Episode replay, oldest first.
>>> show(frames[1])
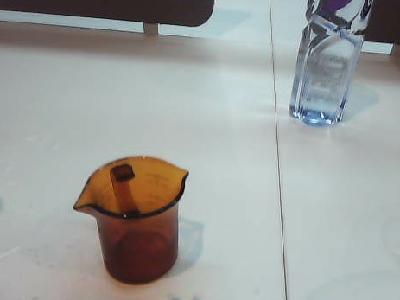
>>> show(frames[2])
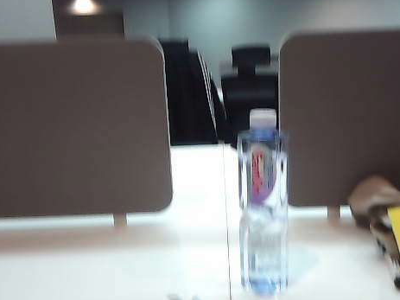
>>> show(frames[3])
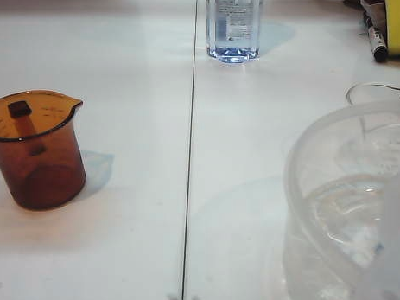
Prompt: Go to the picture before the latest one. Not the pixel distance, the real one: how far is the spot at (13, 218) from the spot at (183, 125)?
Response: 196.7 centimeters

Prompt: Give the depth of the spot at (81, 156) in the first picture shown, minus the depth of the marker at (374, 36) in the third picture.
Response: -10.4 centimeters

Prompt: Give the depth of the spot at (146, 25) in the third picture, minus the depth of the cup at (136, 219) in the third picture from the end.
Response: 32.1 centimeters

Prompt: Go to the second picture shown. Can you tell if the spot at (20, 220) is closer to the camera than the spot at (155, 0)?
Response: Yes

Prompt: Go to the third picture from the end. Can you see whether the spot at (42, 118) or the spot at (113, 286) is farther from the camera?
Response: The spot at (42, 118)

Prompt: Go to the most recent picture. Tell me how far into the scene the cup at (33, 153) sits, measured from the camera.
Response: 24.2 centimeters

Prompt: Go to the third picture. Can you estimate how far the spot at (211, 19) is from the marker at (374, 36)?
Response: 20.4 centimeters

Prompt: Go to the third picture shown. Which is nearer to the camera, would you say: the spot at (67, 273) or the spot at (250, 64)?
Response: The spot at (67, 273)

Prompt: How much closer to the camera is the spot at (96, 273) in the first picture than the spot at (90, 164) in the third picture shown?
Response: 5.0 centimeters

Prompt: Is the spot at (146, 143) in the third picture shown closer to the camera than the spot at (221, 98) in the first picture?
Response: Yes

